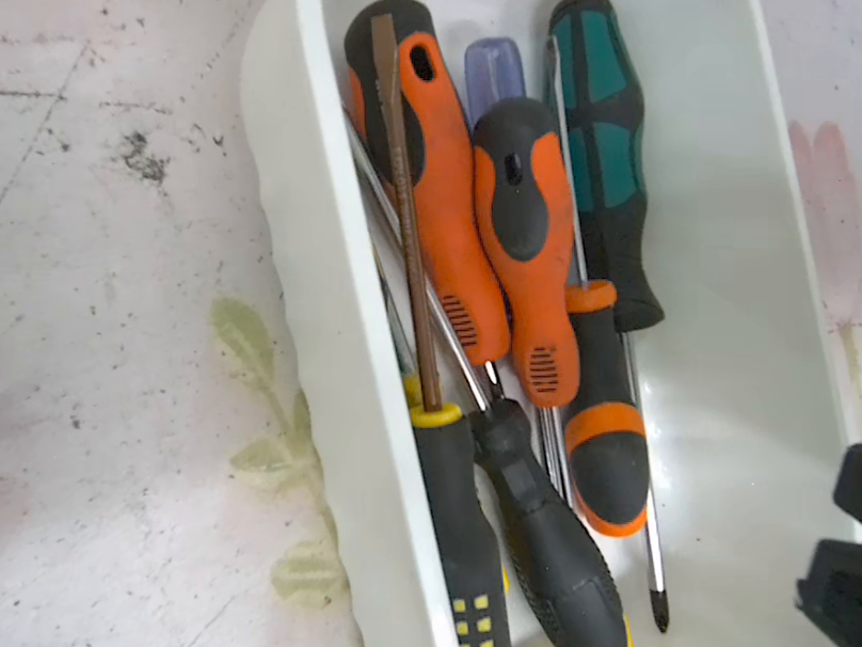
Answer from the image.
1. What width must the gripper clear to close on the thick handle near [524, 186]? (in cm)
~2.4 centimeters.
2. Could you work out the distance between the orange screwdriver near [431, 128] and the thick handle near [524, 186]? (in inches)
~1.2 inches.
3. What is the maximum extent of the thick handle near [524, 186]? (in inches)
~3.4 inches.
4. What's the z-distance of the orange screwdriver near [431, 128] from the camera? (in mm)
~198 millimeters.
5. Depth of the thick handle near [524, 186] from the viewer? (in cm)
~19.8 centimeters.
